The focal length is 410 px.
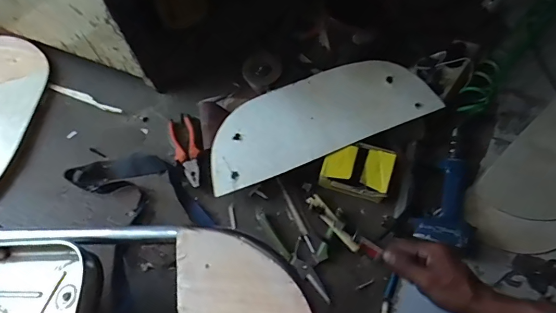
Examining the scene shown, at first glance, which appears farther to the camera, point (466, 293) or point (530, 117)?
point (530, 117)

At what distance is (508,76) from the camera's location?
85.7cm

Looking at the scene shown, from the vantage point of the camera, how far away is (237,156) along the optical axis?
72.9 cm

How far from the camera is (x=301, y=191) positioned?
2.449 feet

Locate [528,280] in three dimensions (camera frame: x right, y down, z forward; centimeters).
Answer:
(40.5, 20.0, 66.4)

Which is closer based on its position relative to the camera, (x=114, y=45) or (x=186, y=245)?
(x=186, y=245)

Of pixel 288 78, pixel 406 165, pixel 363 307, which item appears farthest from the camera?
pixel 288 78

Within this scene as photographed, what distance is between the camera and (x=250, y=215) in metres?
0.73

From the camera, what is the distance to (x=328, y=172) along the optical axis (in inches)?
27.94

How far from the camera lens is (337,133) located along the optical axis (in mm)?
741

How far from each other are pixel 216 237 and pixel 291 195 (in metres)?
0.31

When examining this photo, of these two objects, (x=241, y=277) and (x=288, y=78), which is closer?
(x=241, y=277)

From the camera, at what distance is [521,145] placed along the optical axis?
2.560ft

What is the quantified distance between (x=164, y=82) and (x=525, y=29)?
33.07 inches

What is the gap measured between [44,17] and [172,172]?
37.9 cm

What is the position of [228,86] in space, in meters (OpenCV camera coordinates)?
(-0.106, -0.149, 0.872)

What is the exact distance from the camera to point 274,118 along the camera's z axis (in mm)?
740

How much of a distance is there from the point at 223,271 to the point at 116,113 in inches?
20.38

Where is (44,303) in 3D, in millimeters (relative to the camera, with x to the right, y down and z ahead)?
(-270, 170, 474)

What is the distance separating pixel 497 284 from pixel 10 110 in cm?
95.3

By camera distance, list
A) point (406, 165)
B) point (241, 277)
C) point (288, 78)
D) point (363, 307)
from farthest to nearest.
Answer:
1. point (288, 78)
2. point (406, 165)
3. point (363, 307)
4. point (241, 277)

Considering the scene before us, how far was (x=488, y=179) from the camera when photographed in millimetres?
737

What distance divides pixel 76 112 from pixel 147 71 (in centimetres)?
18.1
